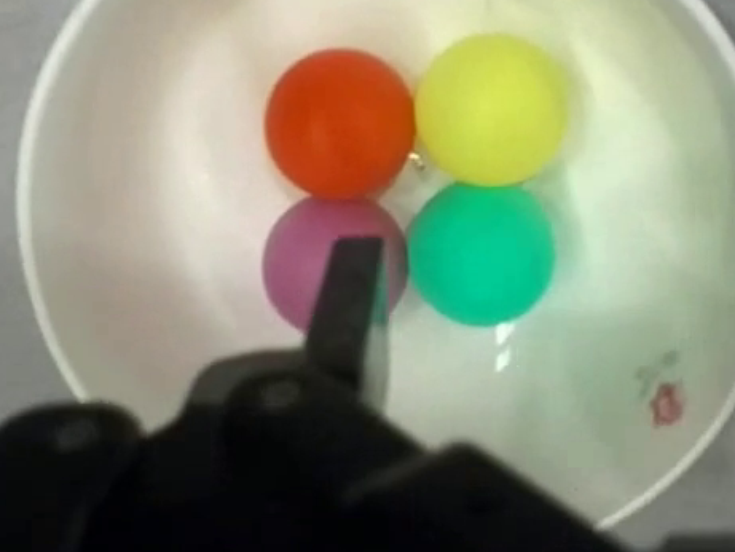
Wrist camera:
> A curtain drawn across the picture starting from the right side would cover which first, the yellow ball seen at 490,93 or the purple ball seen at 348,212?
The yellow ball.
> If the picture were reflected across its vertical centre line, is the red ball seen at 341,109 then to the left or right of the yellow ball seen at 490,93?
Right.
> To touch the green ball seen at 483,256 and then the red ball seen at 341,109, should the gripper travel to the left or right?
Left.
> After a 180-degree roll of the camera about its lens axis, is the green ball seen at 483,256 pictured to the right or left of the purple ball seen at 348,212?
Left.
